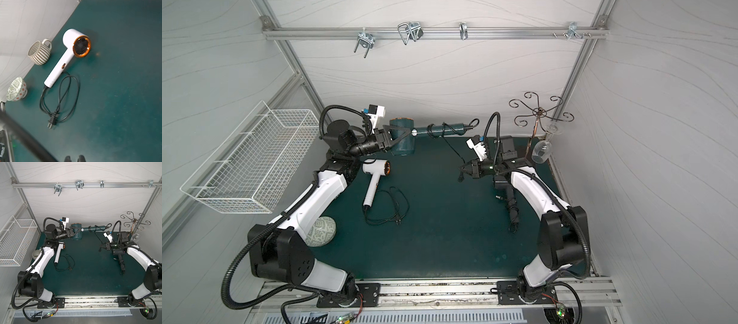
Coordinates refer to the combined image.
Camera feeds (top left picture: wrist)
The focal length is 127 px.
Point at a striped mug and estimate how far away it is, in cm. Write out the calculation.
Position in the image: (39, 55)
Edge pixels: (33, 43), (48, 58)
Span in pixels = sqrt((48 - 33)^2 + (58 - 43)^2) = 21 px
Physical span ≈ 11.1 cm
Distance from the camera = focal length * physical span / span in pixels = 127 * 11.1 / 21 = 67.1 cm
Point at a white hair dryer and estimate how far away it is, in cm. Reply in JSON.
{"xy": [64, 59], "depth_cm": 51.3}
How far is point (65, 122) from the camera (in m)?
0.42
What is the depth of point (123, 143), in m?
0.29
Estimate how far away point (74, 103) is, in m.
0.42
